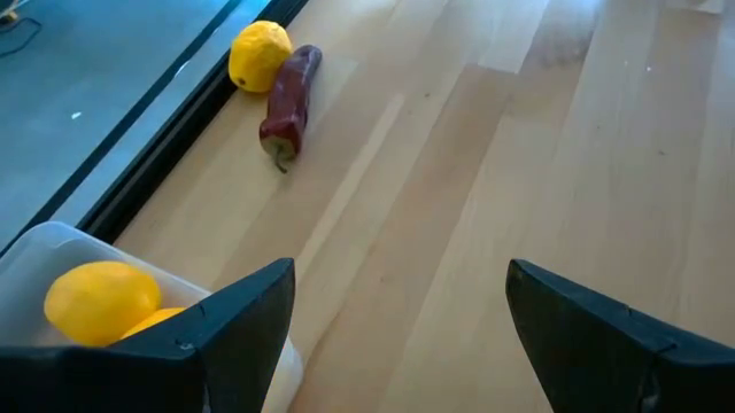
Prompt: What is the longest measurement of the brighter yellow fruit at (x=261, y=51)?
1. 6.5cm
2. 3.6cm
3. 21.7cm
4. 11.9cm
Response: 1

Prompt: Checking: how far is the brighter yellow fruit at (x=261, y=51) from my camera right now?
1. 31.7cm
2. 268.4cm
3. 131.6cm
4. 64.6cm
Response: 1

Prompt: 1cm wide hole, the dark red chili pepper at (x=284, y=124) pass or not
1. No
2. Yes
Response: 1

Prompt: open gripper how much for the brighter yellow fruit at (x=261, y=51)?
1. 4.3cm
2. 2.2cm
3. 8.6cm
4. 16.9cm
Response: 1

